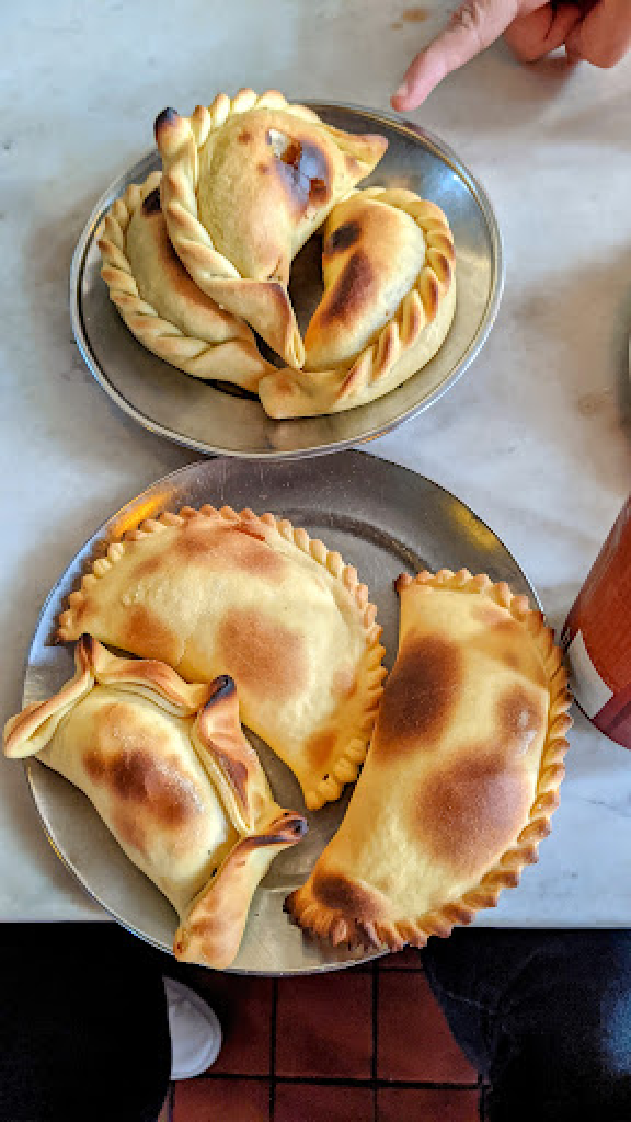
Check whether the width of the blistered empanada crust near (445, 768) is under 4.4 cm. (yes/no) no
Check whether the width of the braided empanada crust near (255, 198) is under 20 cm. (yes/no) yes
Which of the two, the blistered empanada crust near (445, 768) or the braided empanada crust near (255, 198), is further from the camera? the braided empanada crust
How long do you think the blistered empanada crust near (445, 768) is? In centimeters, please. 16.0 cm
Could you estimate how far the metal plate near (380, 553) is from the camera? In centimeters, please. 75.4 cm
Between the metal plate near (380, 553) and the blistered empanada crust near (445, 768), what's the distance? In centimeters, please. 14.5 cm
